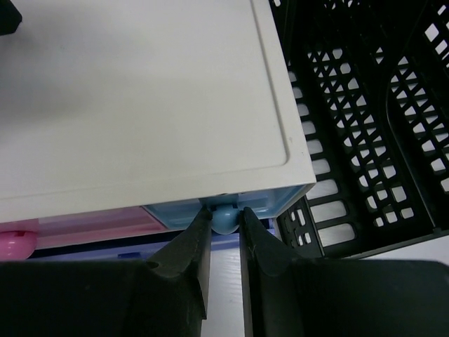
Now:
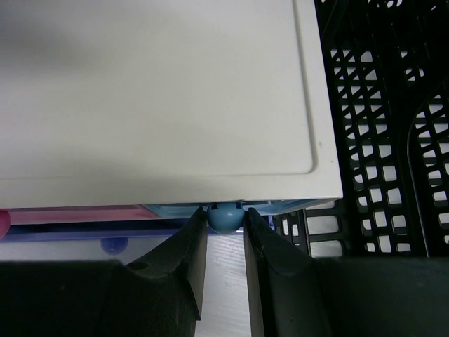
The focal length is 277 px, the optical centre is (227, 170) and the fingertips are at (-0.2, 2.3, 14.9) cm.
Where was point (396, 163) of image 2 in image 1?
[382, 136]
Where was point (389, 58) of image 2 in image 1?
[356, 46]
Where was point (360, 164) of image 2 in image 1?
[353, 146]
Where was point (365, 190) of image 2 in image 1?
[362, 169]
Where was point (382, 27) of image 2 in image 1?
[343, 21]
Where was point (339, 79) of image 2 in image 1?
[318, 77]
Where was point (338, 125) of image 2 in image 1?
[327, 116]
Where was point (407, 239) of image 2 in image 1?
[408, 204]
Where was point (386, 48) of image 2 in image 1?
[352, 37]
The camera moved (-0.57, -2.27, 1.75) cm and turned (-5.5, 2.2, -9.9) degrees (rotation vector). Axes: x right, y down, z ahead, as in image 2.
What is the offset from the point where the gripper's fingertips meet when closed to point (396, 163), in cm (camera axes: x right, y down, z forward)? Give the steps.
In image 1: (382, 136)
Lens distortion: small
Corrected for the turn = (382, 136) rotated by (5.5, -2.2, 9.9) degrees = (376, 136)
Parallax in y = 136 − 163 = -27 px
Pixels from centre = 136 − 170 = -34 px
Depth = (focal length × move down − pixels from centre × move ahead) / parallax = (277 × (-2.27) − (-34) × 1.75) / (-27) = (-628.79 − (-59.5)) / (-27) = -569.29 / (-27) = 21.1 cm
Right of the camera = (x − centre x) × depth / focal length = (396 − 227) × 21.1 / 277 = 12.9 cm
Down from the camera = (y − centre y) × depth / focal length = (163 − 170) × 21.1 / 277 = -0.5 cm
Offset = (right, down, depth) − fingertips = (12.9, -0.5, 21.1) − (-0.2, 2.3, 14.9) = (13.1, -2.8, 6.2) cm
Would the fingertips close on that exact spot? no
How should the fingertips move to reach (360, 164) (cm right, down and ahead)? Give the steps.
In image 1: (353, 146)
Lens distortion: small
Corrected for the turn = (353, 146) rotated by (5.5, -2.2, 9.9) degrees = (346, 141)
Parallax in y = 141 − 164 = -23 px
Pixels from centre = 141 − 170 = -29 px
Depth = (focal length × move down − pixels from centre × move ahead) / parallax = (277 × (-2.27) − (-29) × 1.75) / (-23) = (-628.79 − (-50.75)) / (-23) = -578.04 / (-23) = 25.1 cm
Right of the camera ≈ 12.2 cm
Down from the camera ≈ -0.5 cm
Offset = (right, down, depth) − fingertips = (12.2, -0.5, 25.1) − (-0.2, 2.3, 14.9) = (12.4, -2.8, 10.2) cm
Would the fingertips close on that exact spot? no
